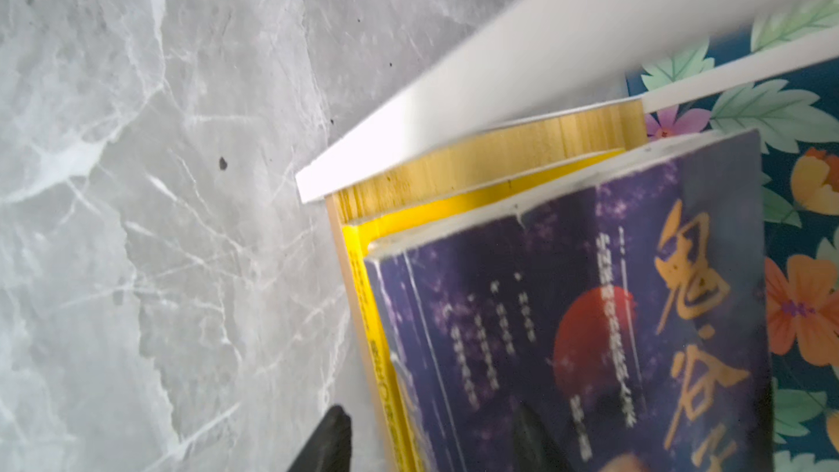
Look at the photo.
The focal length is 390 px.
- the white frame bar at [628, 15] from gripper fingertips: 4 in.
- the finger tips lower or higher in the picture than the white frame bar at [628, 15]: Lower.
